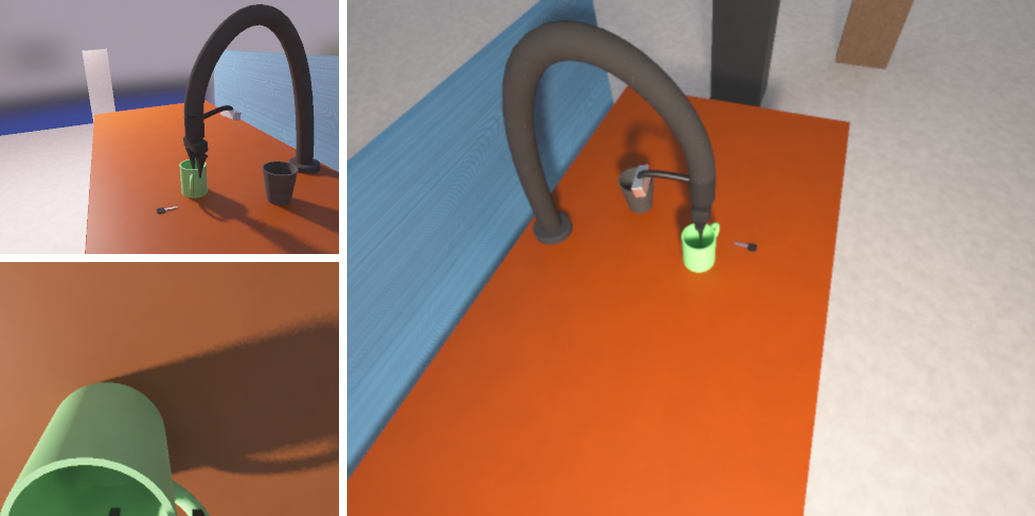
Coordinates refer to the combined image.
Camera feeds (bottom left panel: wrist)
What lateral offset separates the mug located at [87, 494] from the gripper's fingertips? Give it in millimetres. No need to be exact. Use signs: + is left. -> 39
